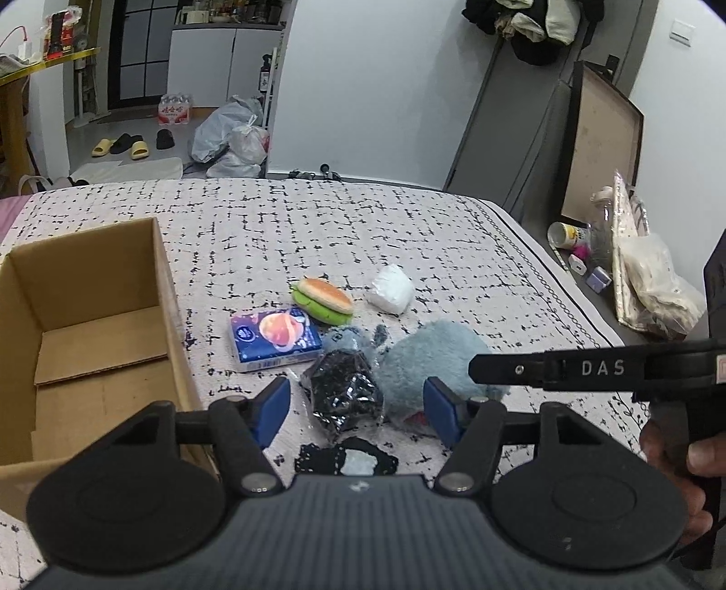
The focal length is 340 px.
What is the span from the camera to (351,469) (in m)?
0.199

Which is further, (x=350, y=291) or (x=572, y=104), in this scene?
(x=572, y=104)

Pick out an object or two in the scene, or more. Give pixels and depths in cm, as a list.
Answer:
- blue plush [430, 359]: 23.2 cm
- crinkly black packet [345, 393]: 23.3 cm

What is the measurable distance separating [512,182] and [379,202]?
0.976m

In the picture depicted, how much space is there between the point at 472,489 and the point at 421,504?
0.011 m

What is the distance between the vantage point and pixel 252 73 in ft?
6.380

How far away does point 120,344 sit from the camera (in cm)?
24.2

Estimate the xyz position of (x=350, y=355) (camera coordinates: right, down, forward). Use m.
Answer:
(-0.006, 0.039, 0.253)

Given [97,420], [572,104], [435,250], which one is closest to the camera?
[97,420]

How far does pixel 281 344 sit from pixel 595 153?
2.842ft

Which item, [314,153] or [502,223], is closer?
[502,223]

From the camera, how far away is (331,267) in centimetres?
38.6

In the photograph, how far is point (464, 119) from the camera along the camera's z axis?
1418 millimetres

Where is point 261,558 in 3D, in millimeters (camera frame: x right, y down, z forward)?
(-15, 39, 39)

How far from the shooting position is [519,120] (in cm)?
112.8

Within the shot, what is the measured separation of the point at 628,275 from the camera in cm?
52.7

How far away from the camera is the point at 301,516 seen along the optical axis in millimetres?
50

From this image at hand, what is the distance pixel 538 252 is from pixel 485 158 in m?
1.030
